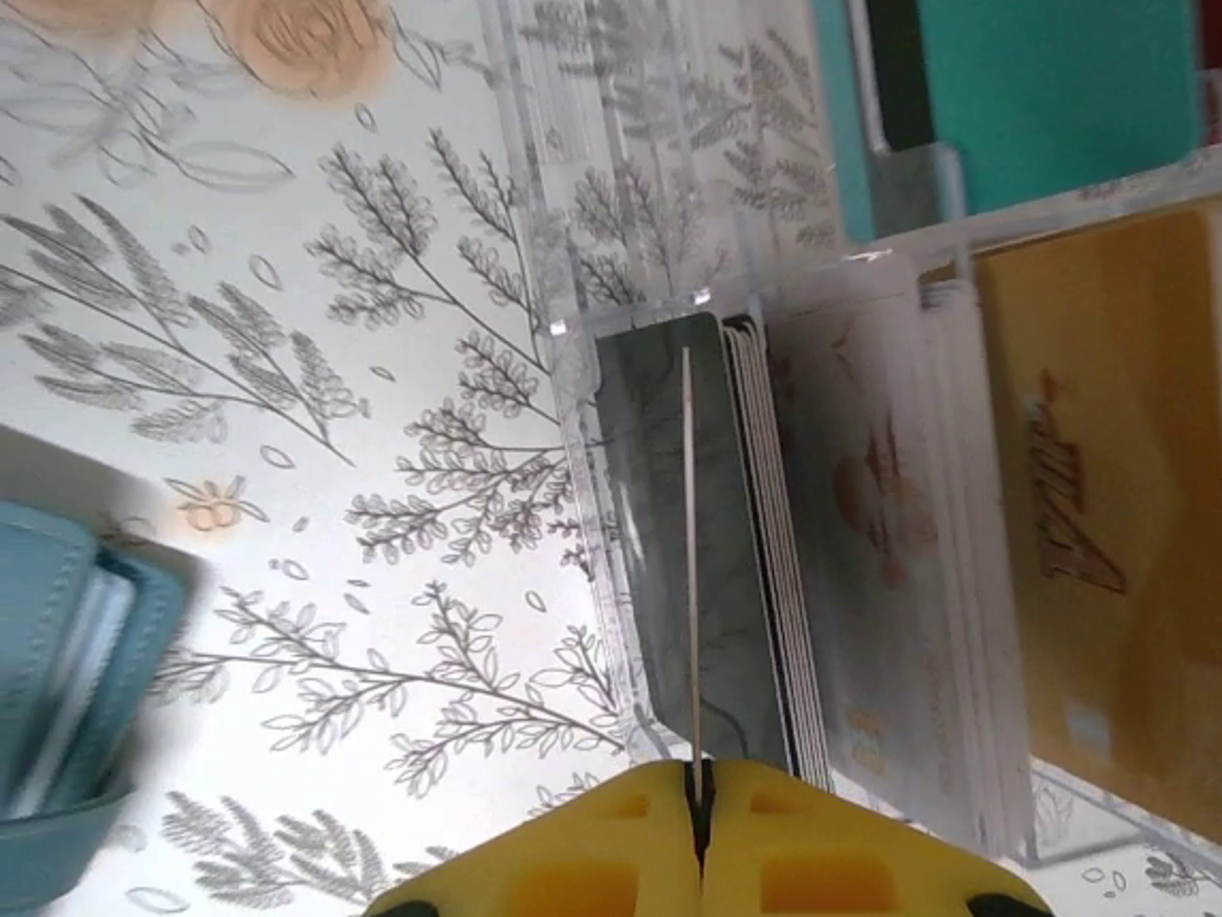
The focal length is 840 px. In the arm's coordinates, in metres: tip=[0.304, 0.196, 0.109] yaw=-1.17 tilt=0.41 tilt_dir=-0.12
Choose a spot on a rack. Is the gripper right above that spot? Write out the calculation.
Rack: pixel (619, 146)
Where the gripper would land: (602, 610)
Error right in the picture: about 0.006 m
Error up in the picture: about 0.101 m
Picture right, in the arm's axes = (cos(yaw), sin(yaw)) = (cos(-1.17), sin(-1.17)) = (0.390, -0.921)
Picture up, in the arm's axes = (-sin(yaw), cos(yaw)) = (0.921, 0.390)
Move = error right * picture right + error up * picture up = 0.006 * (0.390, -0.921) + 0.101 * (0.921, 0.390) = (0.095, 0.034) m
Target = tip + move = (0.304, 0.196) + (0.095, 0.034) = (0.399, 0.230) m
Length of the move = sqrt(0.095^2 + 0.034^2) = 0.101 m
Lined up (within 0.02 m)? 0.101 >= 0.02, so no
